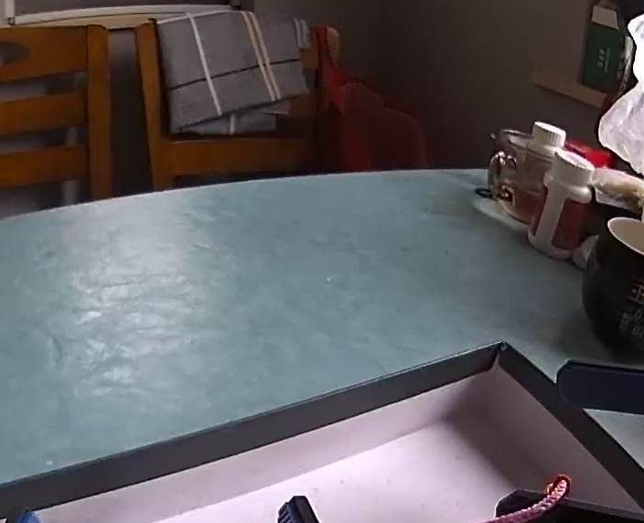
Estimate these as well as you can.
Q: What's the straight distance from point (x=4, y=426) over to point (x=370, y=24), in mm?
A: Between point (x=4, y=426) and point (x=370, y=24), the distance is 1401 mm.
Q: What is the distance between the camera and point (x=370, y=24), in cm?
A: The camera sees point (x=370, y=24) at a depth of 140.0 cm.
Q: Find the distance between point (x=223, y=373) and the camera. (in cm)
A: Point (x=223, y=373) is at a depth of 28.8 cm.
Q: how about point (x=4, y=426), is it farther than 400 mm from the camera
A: no
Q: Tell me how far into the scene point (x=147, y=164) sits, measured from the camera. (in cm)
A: Point (x=147, y=164) sits 113.3 cm from the camera.
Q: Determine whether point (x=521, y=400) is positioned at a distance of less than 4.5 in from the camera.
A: no
